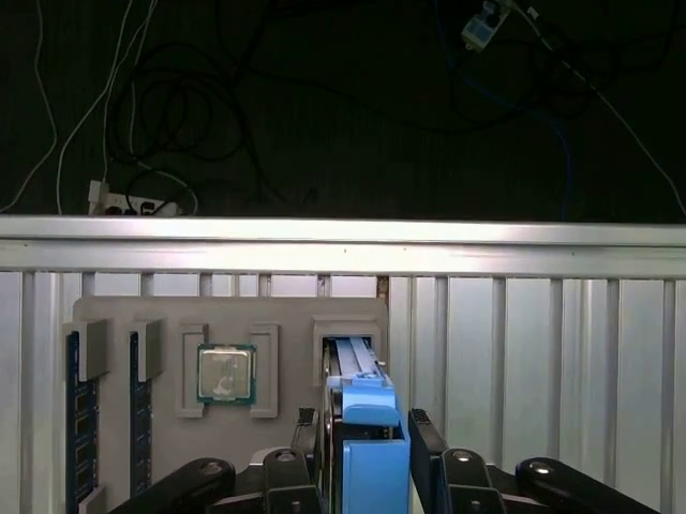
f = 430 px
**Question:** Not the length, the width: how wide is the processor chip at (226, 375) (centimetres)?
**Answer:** 3.6 centimetres

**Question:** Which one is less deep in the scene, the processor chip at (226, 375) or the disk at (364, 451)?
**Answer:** the disk

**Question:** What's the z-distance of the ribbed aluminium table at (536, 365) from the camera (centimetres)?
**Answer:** 28.9 centimetres

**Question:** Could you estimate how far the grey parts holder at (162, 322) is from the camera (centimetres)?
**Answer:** 27.4 centimetres

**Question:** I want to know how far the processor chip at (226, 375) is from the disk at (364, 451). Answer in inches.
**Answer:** 6.3 inches

